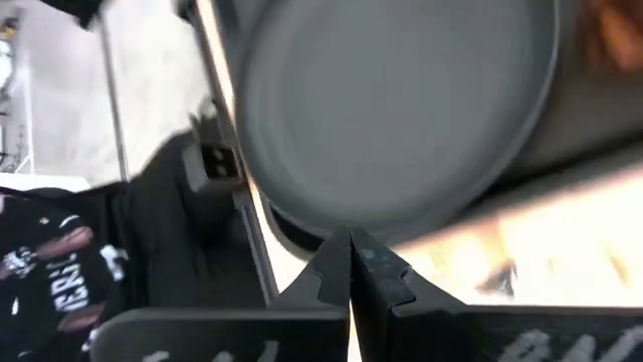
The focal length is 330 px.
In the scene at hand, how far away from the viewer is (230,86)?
34.5 cm

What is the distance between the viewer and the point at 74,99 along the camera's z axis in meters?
2.734

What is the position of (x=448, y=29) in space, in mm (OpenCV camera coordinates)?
(88, -103, 218)

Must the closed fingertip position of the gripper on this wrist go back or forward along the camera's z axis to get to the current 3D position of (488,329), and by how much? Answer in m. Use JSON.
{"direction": "back", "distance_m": 0.075}

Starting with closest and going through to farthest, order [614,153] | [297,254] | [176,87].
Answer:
[614,153], [297,254], [176,87]

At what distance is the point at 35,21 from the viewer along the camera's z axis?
10.942 ft

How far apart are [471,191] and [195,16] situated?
0.390 meters

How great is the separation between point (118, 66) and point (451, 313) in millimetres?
2843

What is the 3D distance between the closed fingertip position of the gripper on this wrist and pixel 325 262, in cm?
3.4

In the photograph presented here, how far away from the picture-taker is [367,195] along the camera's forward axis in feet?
0.780

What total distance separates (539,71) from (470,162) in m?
0.061

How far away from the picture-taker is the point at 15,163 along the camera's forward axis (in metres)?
3.137

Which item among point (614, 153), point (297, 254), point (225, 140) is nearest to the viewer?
point (614, 153)

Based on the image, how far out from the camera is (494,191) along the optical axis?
8.14 inches

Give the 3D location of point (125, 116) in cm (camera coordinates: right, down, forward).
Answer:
(-133.7, -45.6, 222.7)

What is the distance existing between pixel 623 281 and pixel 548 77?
117 millimetres

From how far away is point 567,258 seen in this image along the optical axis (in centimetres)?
18.6

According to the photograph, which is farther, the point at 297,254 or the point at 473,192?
the point at 297,254

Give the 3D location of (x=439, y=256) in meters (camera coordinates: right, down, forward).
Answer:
(0.084, 0.052, 0.225)

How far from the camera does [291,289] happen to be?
0.064 m

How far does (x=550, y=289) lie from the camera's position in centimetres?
19.0

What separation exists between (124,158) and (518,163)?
248.7 cm

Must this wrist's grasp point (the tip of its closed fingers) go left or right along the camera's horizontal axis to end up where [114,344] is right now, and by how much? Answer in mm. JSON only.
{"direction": "left", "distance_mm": 33}

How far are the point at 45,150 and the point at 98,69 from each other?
1.194 meters

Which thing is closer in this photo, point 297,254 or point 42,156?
point 297,254

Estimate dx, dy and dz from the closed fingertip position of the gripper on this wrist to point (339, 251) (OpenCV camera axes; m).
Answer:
(-0.005, -0.001, -0.027)

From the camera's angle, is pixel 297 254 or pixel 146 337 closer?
pixel 146 337
